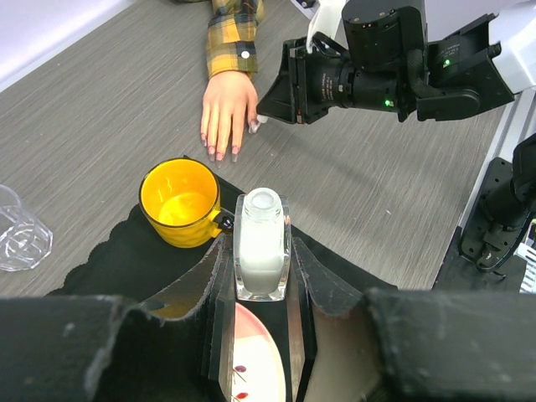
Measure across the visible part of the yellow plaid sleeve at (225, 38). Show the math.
True size ≈ 7.8 cm
Edges: (208, 38), (254, 38)
Apparent size = 254 - 208 = 46 px
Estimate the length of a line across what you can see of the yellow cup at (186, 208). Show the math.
True size ≈ 10.8 cm
Edges: (163, 162), (203, 243)
Apparent size = √((203 - 163)² + (243 - 162)²) = 90 px
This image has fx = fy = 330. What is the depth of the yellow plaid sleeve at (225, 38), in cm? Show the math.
Depth = focal length · true size / apparent size = 330 · 7.8 / 46 = 56.0 cm
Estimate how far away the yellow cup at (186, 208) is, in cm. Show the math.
Depth = focal length · true size / apparent size = 330 · 10.8 / 90 = 39.6 cm
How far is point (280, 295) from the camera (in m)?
0.126
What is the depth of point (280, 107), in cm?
43.9
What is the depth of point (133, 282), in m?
0.396
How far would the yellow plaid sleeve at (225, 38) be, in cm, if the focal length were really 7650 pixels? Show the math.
Depth = focal length · true size / apparent size = 7650 · 7.8 / 46 = 1297.2 cm
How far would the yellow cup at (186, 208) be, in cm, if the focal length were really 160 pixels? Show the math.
Depth = focal length · true size / apparent size = 160 · 10.8 / 90 = 19.2 cm
